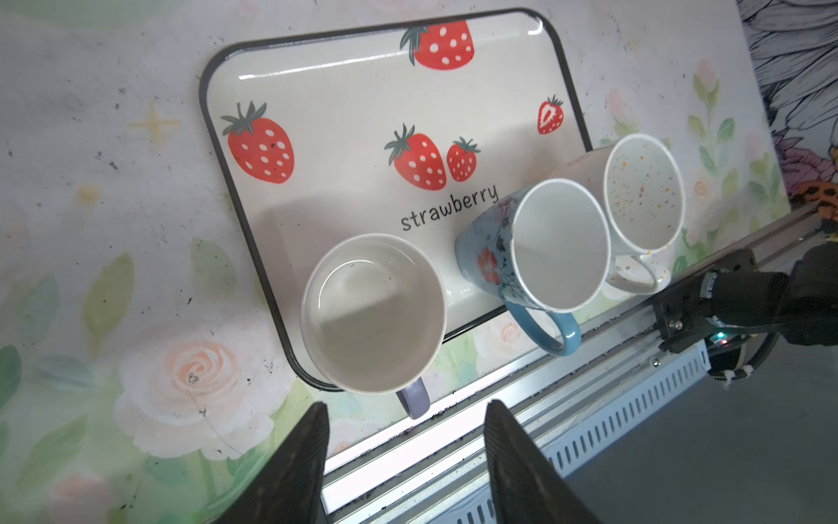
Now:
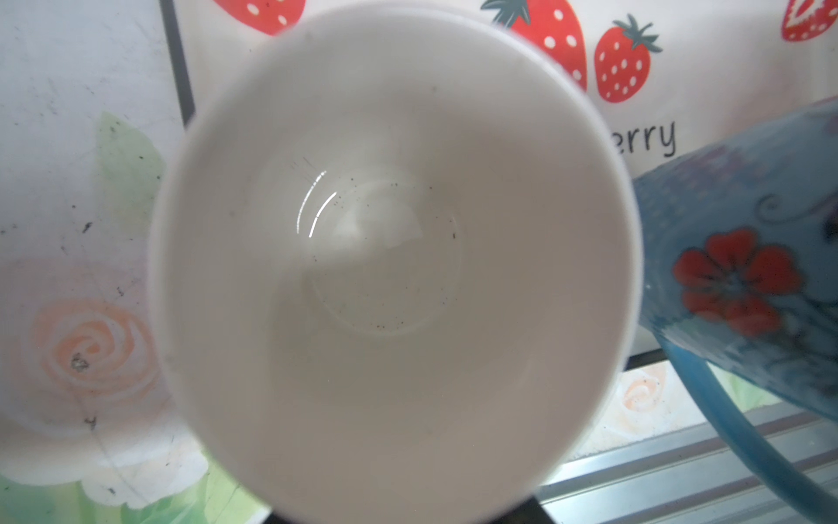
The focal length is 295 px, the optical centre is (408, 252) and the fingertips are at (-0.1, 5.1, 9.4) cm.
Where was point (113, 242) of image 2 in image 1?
[205, 305]
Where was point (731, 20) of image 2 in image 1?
[510, 130]
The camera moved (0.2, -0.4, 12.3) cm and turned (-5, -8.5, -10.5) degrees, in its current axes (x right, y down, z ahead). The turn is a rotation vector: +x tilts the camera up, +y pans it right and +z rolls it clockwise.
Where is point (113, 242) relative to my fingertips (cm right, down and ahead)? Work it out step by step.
In image 1: (205, 305)
Lens distortion: small
Corrected for the turn = (205, 305) rotated by (5, 8.5, 10.5) degrees = (261, 245)
Disparity in x = 261 - 113 = 148 px
Pixels from centre = 261 - 408 = -147 px
Depth = (focal length · move right - pixels from centre · move ahead) / disparity = (295 · 0.2 - (-147) · 12.3) / 148 = (59 - (-1808.1)) / 148 = 1867.1 / 148 = 12.6 cm
Right of the camera = (x - centre x) · depth / focal length = (113 - 408) · 12.6 / 295 = -12.6 cm
Down from the camera = (y - centre y) · depth / focal length = (242 - 252) · 12.6 / 295 = -0.4 cm
Offset = (right, down, depth) - fingertips = (-12.6, -0.4, 12.6) - (-0.1, 5.1, 9.4) = (-12.5, -5.5, 3.2) cm
If I closed now, would that point be between the fingertips? no
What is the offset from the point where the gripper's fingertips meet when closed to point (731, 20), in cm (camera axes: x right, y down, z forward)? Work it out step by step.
In image 1: (510, 130)
Lens distortion: small
Corrected for the turn = (510, 130) rotated by (5, 8.5, 10.5) degrees = (593, 116)
Disparity in x = 593 - 731 = -138 px
Pixels from centre = 593 - 408 = 185 px
Depth = (focal length · move right - pixels from centre · move ahead) / disparity = (295 · 0.2 - 185 · 12.3) / (-138) = (59 - 2275.5) / (-138) = -2216.5 / (-138) = 16.1 cm
Right of the camera ≈ 17.7 cm
Down from the camera ≈ -11.8 cm
Offset = (right, down, depth) - fingertips = (17.7, -11.8, 16.1) - (-0.1, 5.1, 9.4) = (17.8, -16.9, 6.7) cm
If I closed now, would that point be between the fingertips? no
